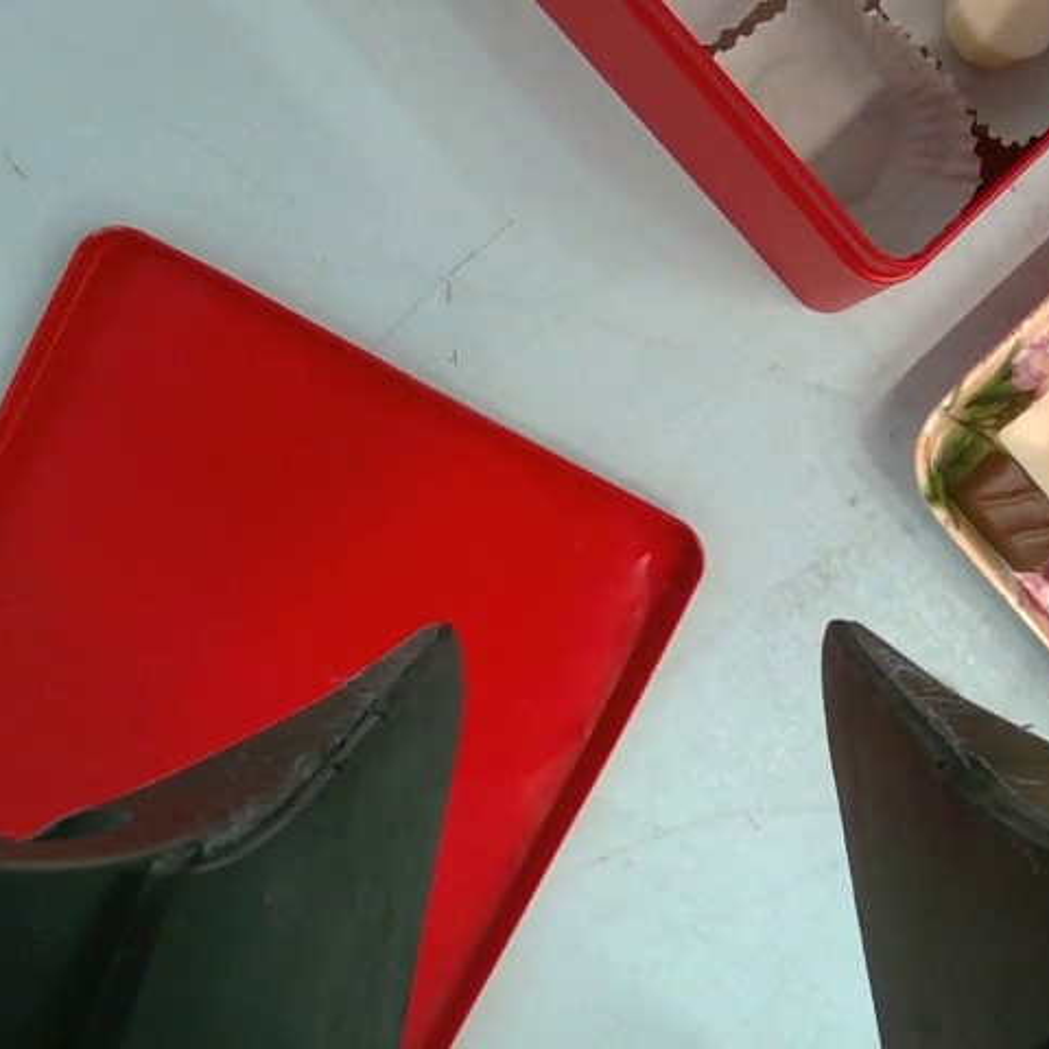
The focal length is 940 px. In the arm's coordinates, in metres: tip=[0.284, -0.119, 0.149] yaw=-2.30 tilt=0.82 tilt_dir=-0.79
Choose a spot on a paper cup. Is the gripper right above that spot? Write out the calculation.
Paper cup: at (859, 103)
Spot straight below the gripper: (614, 556)
Gap right in the picture ~ 0.075 m
Gap up in the picture ~ 0.137 m
Picture right, in the arm's axes = (cos(yaw), sin(yaw)) = (cos(-2.30), sin(-2.30)) = (-0.666, -0.746)
Picture up, in the arm's axes = (-sin(yaw), cos(yaw)) = (0.746, -0.666)
Move = gap right * picture right + gap up * picture up = 0.075 * (-0.666, -0.746) + 0.137 * (0.746, -0.666) = (0.052, -0.147) m
New position = tip + move = (0.284, -0.119) + (0.052, -0.147) = (0.336, -0.266) m
Distance to move = sqrt(0.052**2 + (-0.147)**2) = 0.156 m
Lined up (within 0.02 m)? 0.156 >= 0.02, so no
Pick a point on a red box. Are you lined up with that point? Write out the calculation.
Red box: at (731, 143)
Spot straight below the gripper: (614, 556)
Gap right in the picture ~ 0.030 m
Gap up in the picture ~ 0.110 m
Picture right, in the arm's axes = (cos(yaw), sin(yaw)) = (cos(-2.30), sin(-2.30)) = (-0.666, -0.746)
Picture up, in the arm's axes = (-sin(yaw), cos(yaw)) = (0.746, -0.666)
Move = gap right * picture right + gap up * picture up = 0.030 * (-0.666, -0.746) + 0.110 * (0.746, -0.666) = (0.062, -0.096) m
New position = tip + move = (0.284, -0.119) + (0.062, -0.096) = (0.346, -0.215) m
Distance to move = sqrt(0.062**2 + (-0.096)**2) = 0.114 m
Lined up (within 0.02 m)? 0.114 >= 0.02, so no
